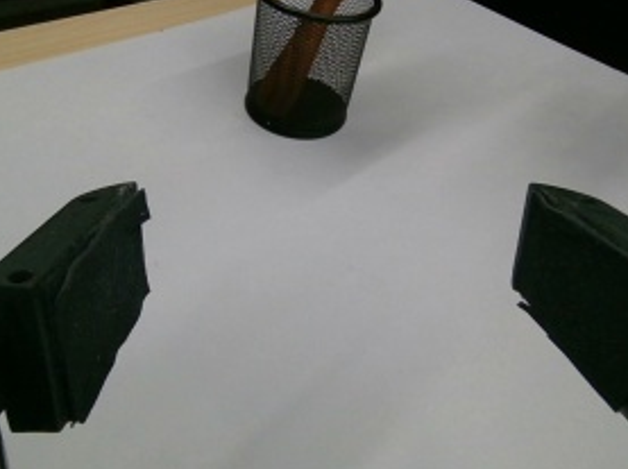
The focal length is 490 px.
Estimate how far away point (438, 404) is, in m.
0.24
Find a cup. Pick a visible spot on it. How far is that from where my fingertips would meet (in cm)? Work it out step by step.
Where the fingertips would meet: at (343, 219), depth ≈ 11.2 cm
Cup: at (307, 44), depth ≈ 32.1 cm
Ahead = object depth - fingertip depth = 32.1 - 11.2 = 20.9 cm
Right of the fingertips ≈ -0.5 cm
Down from the fingertips ≈ -11.1 cm
Straight-line distance = √(ahead² + right² + down²) = √(20.9² + (-0.5)² + (-11.1)²) = 23.7 cm
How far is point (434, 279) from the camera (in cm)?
29.9
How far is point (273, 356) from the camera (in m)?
0.25
